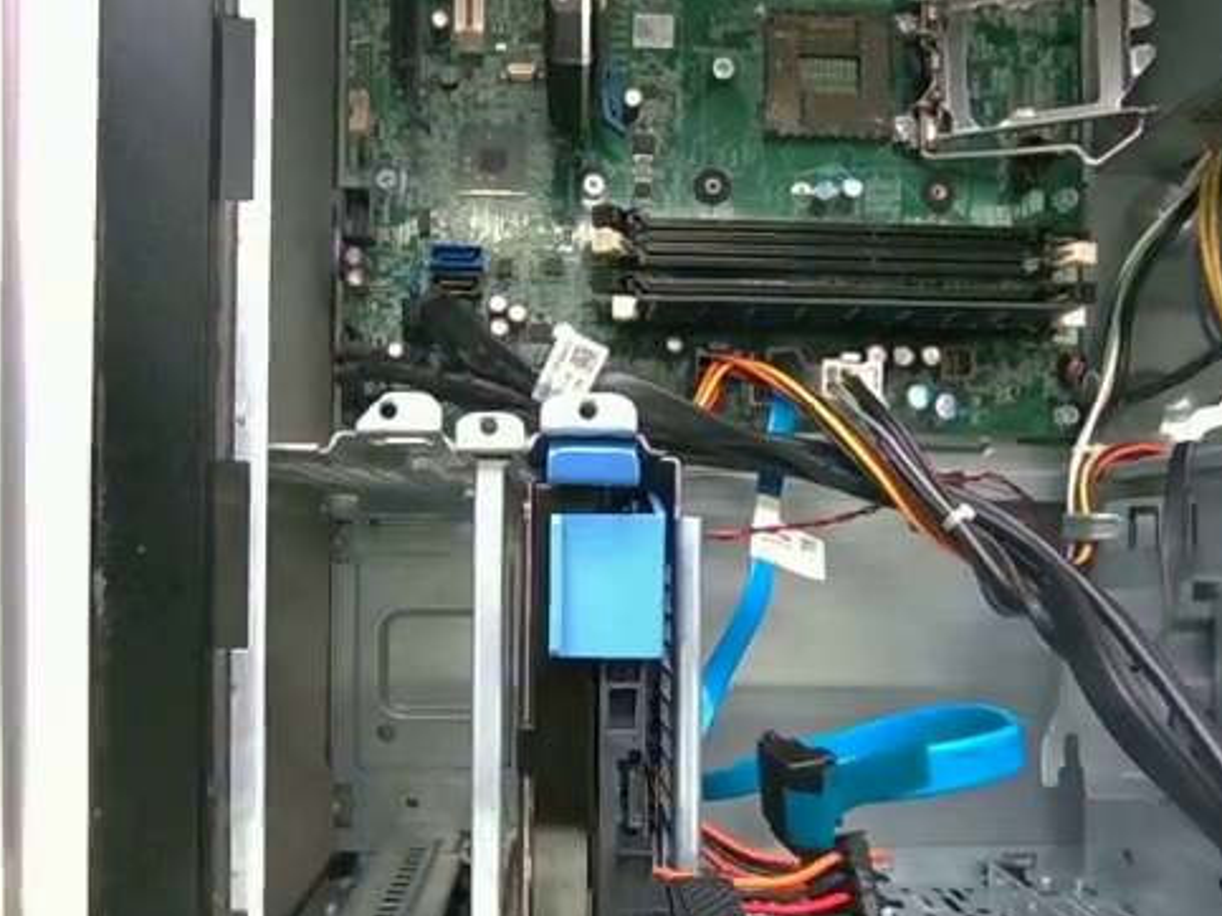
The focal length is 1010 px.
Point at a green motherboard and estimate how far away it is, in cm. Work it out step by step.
Position in the image: (750, 82)
Opposite edges: (345, 178), (1084, 178)
Size in pixels = 1084 - 345 = 739 px
Actual size ~ 24.2 cm
Distance from the camera = focal length * actual size / size in pixels = 1010 * 24.2 / 739 = 33.1 cm
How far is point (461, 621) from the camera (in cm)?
33.5
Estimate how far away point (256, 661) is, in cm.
17.1
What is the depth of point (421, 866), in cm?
29.7
